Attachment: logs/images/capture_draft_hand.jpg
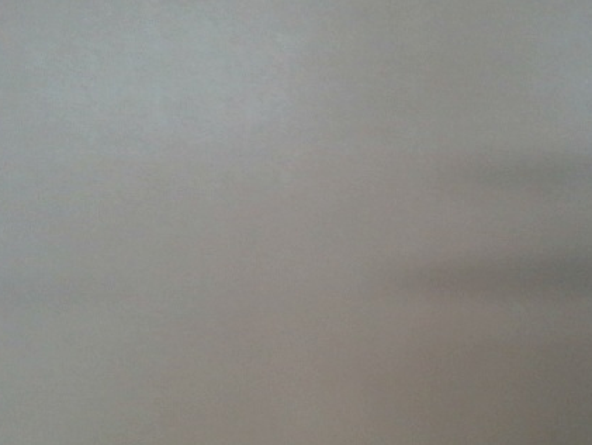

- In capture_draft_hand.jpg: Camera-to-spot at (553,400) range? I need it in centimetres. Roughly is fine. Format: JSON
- {"result_cm": 55}
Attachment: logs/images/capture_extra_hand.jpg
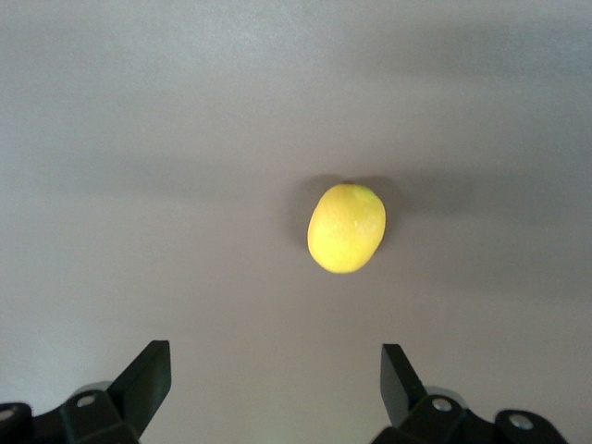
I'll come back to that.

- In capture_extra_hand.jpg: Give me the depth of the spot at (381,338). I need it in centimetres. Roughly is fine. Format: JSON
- {"result_cm": 41}
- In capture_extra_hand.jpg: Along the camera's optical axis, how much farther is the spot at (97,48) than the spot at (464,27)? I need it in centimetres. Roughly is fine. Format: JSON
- {"result_cm": 4}
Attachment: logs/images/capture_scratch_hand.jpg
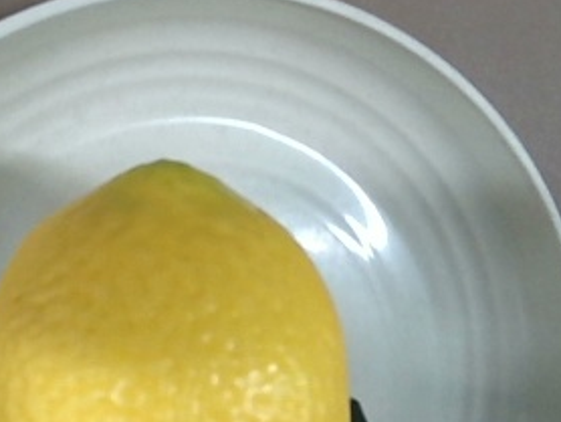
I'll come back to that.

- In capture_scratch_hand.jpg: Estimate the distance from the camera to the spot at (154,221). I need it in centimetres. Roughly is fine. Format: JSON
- {"result_cm": 12}
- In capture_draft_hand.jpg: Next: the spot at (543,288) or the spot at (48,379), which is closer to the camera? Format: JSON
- {"result": "spot at (543,288)"}
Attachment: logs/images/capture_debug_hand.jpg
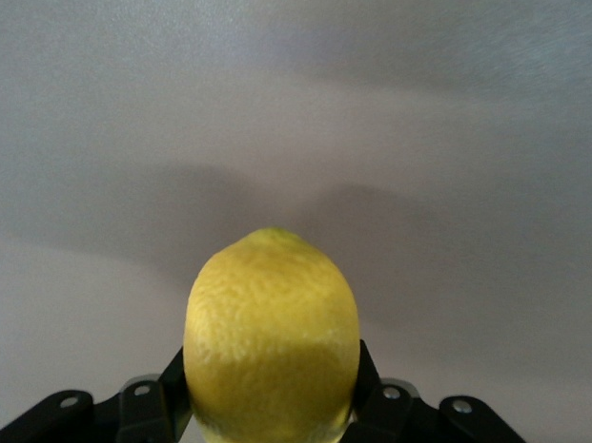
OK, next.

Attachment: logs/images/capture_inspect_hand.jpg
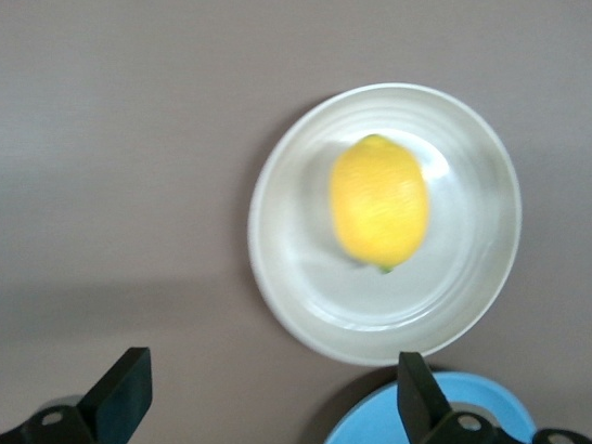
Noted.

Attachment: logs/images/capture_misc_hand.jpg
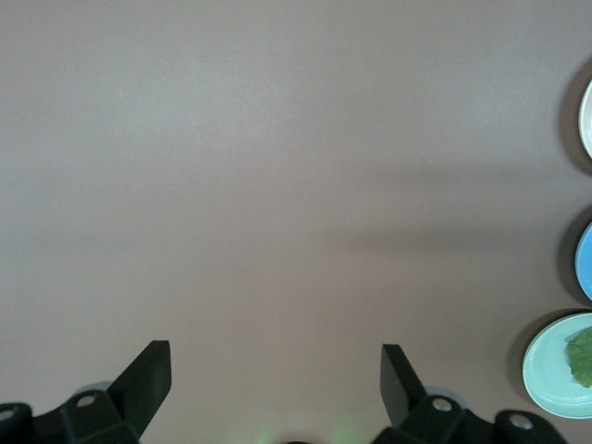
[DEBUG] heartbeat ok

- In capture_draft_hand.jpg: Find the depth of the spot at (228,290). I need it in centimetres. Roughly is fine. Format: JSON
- {"result_cm": 58}
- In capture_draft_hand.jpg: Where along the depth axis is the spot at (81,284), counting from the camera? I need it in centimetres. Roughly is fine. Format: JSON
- {"result_cm": 60}
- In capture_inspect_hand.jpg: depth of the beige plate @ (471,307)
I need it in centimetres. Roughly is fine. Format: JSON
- {"result_cm": 32}
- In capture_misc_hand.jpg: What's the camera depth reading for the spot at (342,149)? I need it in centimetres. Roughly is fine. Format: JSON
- {"result_cm": 54}
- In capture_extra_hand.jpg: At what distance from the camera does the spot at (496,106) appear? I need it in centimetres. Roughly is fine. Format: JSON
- {"result_cm": 28}
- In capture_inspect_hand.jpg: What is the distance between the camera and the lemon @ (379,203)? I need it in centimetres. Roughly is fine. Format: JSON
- {"result_cm": 24}
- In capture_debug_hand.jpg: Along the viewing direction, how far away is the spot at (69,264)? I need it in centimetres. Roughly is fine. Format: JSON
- {"result_cm": 22}
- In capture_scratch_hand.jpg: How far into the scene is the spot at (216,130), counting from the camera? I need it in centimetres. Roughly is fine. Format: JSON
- {"result_cm": 19}
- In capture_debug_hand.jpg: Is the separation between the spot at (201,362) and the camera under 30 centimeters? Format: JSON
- {"result": true}
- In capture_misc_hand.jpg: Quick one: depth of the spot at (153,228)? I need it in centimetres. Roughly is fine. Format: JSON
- {"result_cm": 59}
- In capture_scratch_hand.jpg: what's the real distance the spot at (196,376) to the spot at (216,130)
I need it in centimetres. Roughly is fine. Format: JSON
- {"result_cm": 9}
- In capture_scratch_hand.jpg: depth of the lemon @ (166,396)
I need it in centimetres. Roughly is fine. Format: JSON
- {"result_cm": 11}
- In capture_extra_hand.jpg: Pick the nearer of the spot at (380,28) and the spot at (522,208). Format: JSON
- {"result": "spot at (380,28)"}
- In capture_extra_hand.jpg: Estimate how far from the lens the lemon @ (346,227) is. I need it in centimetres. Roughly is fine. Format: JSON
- {"result_cm": 28}
